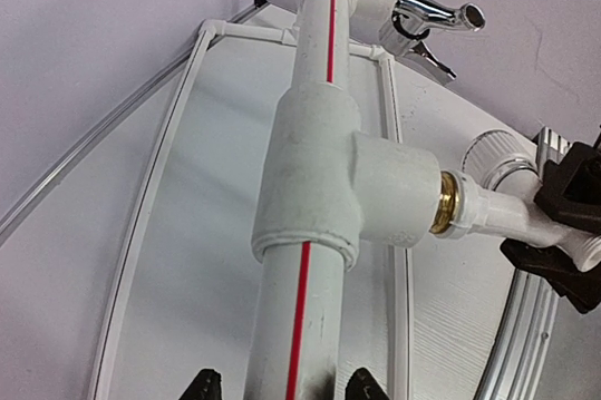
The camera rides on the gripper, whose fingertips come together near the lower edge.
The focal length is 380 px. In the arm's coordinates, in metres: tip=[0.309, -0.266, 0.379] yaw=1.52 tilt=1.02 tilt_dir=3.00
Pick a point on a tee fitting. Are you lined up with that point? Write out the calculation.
Tee fitting: at (320, 187)
Where the gripper would land if lowered straight down: (289, 382)
Error right in the picture ≈ 0.008 m
Error up in the picture ≈ 0.055 m
Picture right, in the arm's axes = (cos(yaw), sin(yaw)) = (cos(1.52), sin(1.52)) = (0.051, 0.999)
Picture up, in the arm's axes = (-sin(yaw), cos(yaw)) = (-0.999, 0.051)
Move = error right × picture right + error up × picture up = 0.008 × (0.051, 0.999) + 0.055 × (-0.999, 0.051) = (-0.055, 0.011) m
Target = tip + move = (0.309, -0.266) + (-0.055, 0.011) = (0.254, -0.255) m
Distance to move = √((-0.055)² + 0.011²) = 0.056 m
Lined up (within 0.02 m)? 0.056 ≥ 0.02, so no
